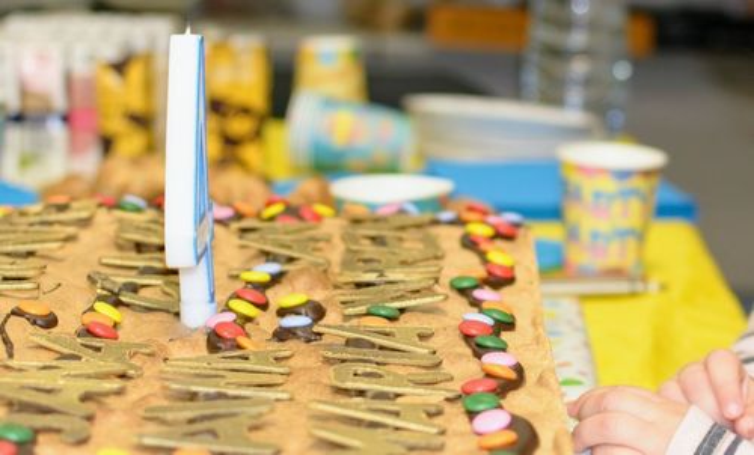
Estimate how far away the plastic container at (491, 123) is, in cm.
151.5
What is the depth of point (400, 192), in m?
1.106
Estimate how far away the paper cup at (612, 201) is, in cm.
113.5
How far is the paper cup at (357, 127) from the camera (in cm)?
147.5
